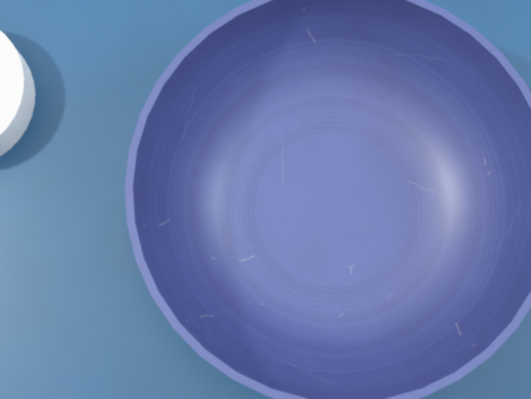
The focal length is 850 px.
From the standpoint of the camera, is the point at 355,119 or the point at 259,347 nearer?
the point at 259,347

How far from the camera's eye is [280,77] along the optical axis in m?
0.36

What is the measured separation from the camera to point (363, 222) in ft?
1.19

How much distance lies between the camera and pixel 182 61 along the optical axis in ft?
1.07

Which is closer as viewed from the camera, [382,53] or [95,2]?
[382,53]

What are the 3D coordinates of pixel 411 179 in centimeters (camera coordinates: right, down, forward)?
(6.3, -0.9, 36.6)

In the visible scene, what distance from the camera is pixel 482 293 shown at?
336 mm

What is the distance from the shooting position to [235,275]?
35.3 cm

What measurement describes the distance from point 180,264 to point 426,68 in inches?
5.11

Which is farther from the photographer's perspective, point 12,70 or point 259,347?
point 12,70

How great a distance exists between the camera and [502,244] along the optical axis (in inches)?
13.37

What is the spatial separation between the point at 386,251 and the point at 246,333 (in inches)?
2.76

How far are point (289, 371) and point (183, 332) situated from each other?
47 millimetres

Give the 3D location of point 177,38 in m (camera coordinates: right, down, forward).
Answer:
(-0.039, -0.072, 0.382)

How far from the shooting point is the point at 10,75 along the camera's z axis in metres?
0.36

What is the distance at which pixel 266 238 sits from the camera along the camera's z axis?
36.1 centimetres

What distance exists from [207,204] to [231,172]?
1.8 cm

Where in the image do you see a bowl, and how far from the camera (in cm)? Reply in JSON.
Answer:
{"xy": [336, 197], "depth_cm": 36.4}
